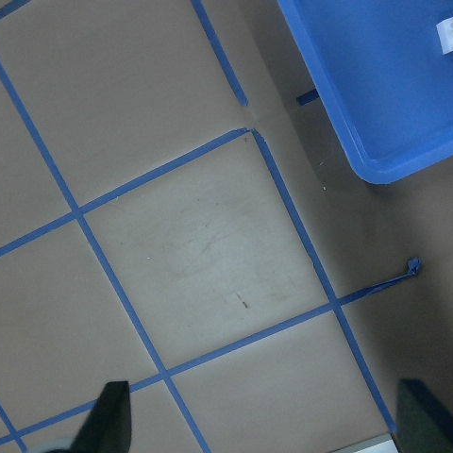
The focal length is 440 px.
end effector to the blue tray at (406, 104) axial (cm): 34.4
the blue tray at (406, 104) L/R: right
Fingers up or down in cam image for the blue tray at (406, 104): up
